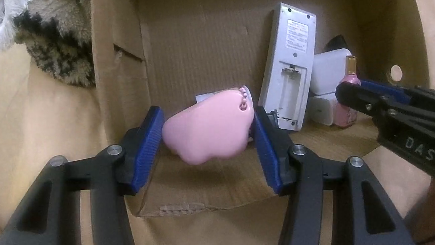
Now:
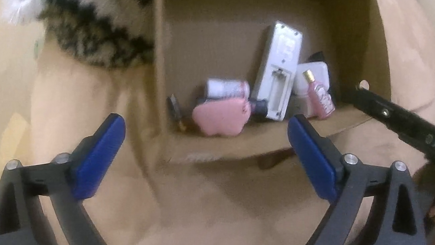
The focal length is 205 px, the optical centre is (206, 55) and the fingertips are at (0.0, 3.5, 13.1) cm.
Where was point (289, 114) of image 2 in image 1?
[309, 118]
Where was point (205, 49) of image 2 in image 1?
[193, 51]
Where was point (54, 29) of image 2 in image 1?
[30, 51]
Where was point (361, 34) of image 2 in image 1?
[387, 8]
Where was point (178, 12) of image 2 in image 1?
[155, 10]
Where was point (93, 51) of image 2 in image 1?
[68, 71]
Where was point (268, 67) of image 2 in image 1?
[276, 65]
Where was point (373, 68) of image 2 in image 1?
[407, 49]
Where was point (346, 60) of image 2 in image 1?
[373, 43]
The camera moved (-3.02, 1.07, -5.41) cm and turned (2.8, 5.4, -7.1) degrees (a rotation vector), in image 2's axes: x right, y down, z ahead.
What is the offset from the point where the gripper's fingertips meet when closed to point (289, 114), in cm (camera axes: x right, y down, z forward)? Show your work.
Same point in image 1: (309, 118)
Lens distortion: too large to triangulate
Estimated depth ~ 25.0 cm
Right of the camera ~ 11.1 cm
Down from the camera ~ 7.7 cm
Offset = (right, down, depth) - fingertips = (11.1, 7.7, 25.0) - (0.0, 3.5, 13.1) = (11.1, 4.2, 11.9) cm
Is that point where the fingertips would close? no
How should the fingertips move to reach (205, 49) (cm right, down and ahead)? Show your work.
Same point in image 1: (193, 51)
Lens distortion: small
With the camera's turn undone = (193, 51) rotated by (-2.8, -5.4, 7.1) degrees = (173, 58)
Disparity in x = 173 - 205 = -32 px
Pixels from centre = 173 - 206 = -33 px
Depth = (focal length * move right - pixels from centre * move ahead) / disparity = (205 * (-3.02) - (-33) * (-5.41)) / (-32) = (-619.1 - 178.53) / (-32) = -797.63 / (-32) = 24.9 cm
Right of the camera = (x - centre x) * depth / focal length = (205 - 206) * 24.9 / 205 = -0.1 cm
Down from the camera = (y - centre y) * depth / focal length = (49 - 55) * 24.9 / 205 = -0.7 cm
Offset = (right, down, depth) - fingertips = (-0.1, -0.7, 24.9) - (0.0, 3.5, 13.1) = (-0.1, -4.2, 11.8) cm
Is that point where the fingertips would close? no
